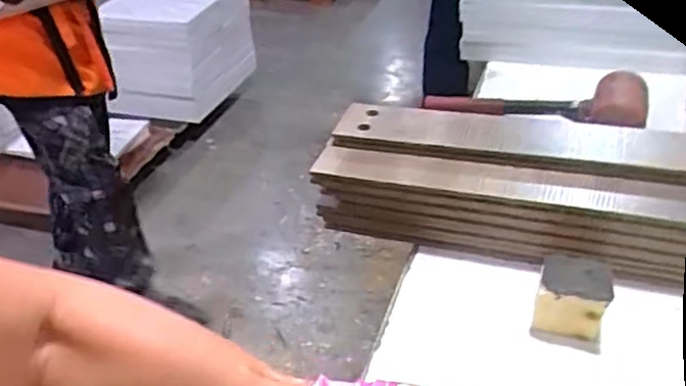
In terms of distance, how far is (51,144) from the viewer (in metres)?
1.529

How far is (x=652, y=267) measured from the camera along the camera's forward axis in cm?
61.7

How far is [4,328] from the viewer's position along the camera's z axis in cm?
29.8

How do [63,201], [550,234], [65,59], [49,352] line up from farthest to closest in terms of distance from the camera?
[63,201], [65,59], [550,234], [49,352]

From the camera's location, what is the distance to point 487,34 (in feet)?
3.338

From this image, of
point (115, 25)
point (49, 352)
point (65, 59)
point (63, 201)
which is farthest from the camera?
point (115, 25)

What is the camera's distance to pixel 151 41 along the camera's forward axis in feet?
7.643

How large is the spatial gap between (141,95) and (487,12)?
1.819 meters

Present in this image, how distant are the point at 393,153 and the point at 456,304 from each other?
0.162 meters

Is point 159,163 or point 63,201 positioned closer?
point 63,201

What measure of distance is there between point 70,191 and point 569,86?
1147mm

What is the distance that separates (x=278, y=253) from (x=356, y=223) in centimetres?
136.4

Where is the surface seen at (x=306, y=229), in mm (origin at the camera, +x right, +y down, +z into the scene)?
(-113, 113, 2156)

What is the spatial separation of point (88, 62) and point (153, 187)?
2.935 feet

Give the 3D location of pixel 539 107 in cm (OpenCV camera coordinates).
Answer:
(23.6, -10.2, 83.2)

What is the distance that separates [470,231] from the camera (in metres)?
0.663

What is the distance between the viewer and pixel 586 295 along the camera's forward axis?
0.544 m

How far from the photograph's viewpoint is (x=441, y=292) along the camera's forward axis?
0.662m

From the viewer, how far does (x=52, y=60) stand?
145.0 centimetres

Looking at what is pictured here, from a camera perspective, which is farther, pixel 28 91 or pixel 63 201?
pixel 63 201

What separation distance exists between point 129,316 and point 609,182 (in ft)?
1.423

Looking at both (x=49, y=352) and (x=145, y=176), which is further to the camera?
(x=145, y=176)

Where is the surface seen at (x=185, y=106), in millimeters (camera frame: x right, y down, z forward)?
(-568, -311, 2493)
